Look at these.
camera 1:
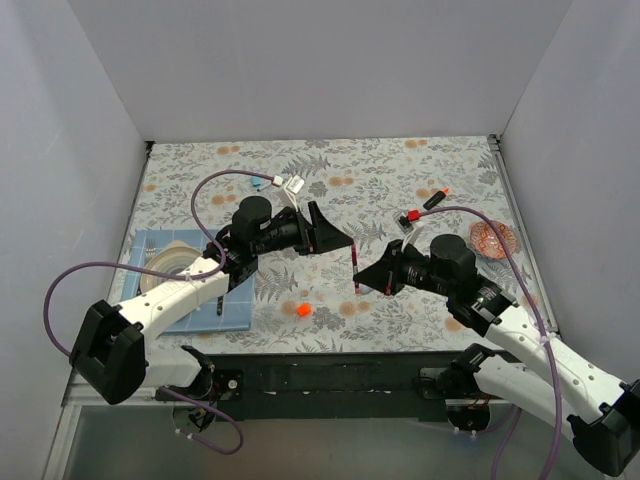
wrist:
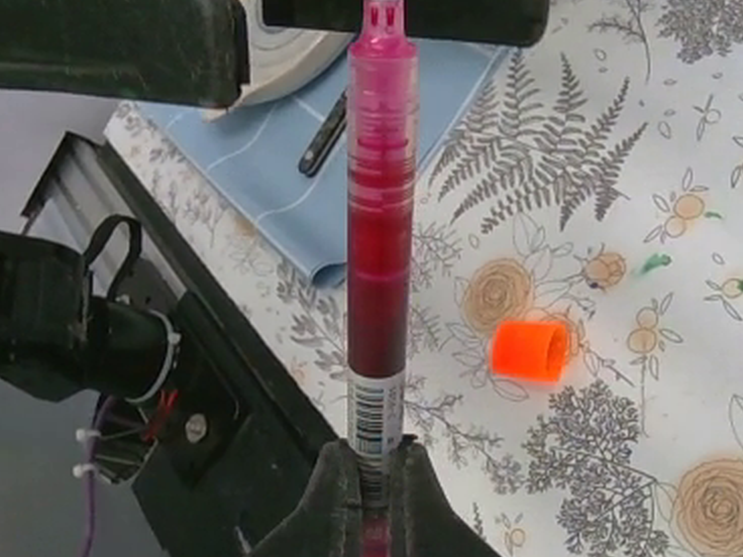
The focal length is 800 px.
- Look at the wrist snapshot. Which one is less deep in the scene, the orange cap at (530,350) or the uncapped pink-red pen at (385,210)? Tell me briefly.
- Closer: the uncapped pink-red pen
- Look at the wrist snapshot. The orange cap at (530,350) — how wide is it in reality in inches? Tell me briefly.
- Close to 1.4 inches.
